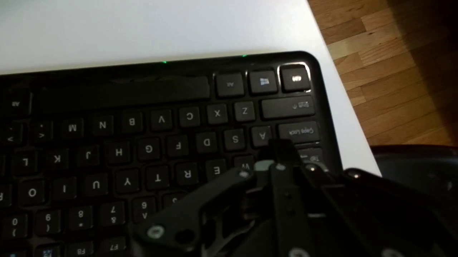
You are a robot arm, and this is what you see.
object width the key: 0.013m
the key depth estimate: 0.177m
